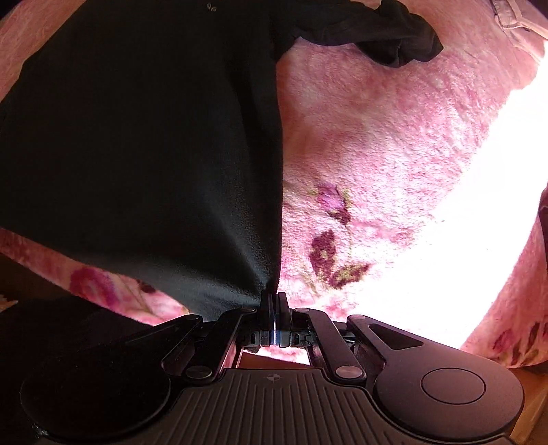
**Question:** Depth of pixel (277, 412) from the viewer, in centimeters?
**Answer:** 4.6 centimeters

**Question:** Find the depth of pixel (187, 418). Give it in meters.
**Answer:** 0.044 meters

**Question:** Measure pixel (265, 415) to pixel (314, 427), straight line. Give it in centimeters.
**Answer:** 1.1 centimeters

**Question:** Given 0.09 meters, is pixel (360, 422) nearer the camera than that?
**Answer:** yes

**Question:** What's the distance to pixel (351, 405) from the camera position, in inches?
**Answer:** 1.9 inches

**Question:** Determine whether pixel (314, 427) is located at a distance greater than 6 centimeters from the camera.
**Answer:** no

